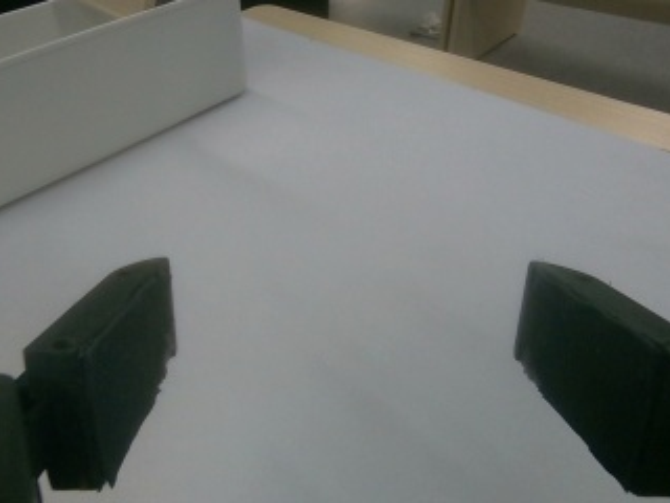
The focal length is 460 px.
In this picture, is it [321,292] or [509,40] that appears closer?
[321,292]

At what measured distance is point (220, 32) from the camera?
35.9 cm

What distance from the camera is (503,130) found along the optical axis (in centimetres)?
35.6

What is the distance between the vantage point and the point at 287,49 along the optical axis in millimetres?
472

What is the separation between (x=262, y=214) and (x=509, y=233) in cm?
15.4

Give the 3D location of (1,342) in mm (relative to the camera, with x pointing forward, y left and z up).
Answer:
(233, 182, -50)

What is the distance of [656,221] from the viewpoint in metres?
0.28

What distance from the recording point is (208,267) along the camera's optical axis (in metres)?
0.27

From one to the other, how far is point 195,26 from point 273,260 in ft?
0.67

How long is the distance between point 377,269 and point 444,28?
1.81 metres

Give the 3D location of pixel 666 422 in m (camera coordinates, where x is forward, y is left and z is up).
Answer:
(0.068, -0.047, -0.024)

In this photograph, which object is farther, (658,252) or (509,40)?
(509,40)

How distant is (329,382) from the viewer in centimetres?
21.6

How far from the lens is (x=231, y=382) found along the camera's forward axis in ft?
0.71

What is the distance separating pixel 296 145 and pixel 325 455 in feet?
0.76

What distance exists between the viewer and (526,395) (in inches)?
8.26

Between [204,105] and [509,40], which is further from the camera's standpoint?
[509,40]
